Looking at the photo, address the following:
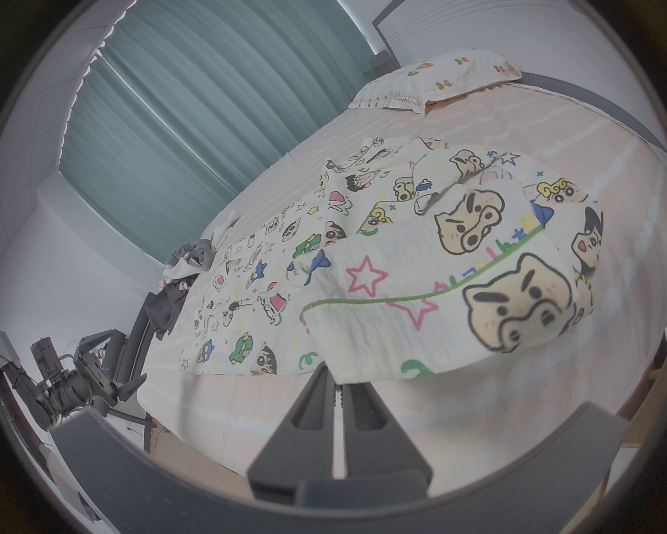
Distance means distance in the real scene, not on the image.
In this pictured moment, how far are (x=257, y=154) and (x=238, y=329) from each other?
5.121 ft

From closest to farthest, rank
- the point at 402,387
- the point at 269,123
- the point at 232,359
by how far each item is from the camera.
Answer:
the point at 402,387, the point at 232,359, the point at 269,123

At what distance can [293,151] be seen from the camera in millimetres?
958

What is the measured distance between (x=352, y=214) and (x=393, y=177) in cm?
7.6

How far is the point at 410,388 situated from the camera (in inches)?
3.89

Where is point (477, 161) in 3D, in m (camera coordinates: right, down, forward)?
(0.160, -0.118, 0.148)

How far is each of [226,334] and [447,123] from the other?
0.527m

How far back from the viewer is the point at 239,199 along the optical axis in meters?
1.106

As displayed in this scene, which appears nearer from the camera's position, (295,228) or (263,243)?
(295,228)

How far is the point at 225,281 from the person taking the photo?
0.364 metres

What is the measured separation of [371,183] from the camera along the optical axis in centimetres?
25.0

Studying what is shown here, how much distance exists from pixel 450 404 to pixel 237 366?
0.720ft

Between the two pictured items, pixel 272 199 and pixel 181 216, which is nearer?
pixel 272 199

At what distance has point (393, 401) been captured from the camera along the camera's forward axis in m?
0.100

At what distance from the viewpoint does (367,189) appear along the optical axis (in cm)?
25.0

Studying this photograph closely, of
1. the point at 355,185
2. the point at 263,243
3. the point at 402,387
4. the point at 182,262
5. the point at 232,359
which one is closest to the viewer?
the point at 402,387

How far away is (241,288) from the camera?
31.1 cm

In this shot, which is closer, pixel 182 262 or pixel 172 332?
pixel 172 332

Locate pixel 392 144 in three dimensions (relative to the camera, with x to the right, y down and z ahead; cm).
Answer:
(10.5, -21.9, 27.2)

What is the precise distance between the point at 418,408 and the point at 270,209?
0.513m

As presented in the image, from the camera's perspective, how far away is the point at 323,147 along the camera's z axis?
575mm

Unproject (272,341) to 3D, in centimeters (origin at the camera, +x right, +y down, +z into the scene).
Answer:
(-6.2, 7.5, 16.9)

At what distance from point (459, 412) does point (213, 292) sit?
47.3 centimetres
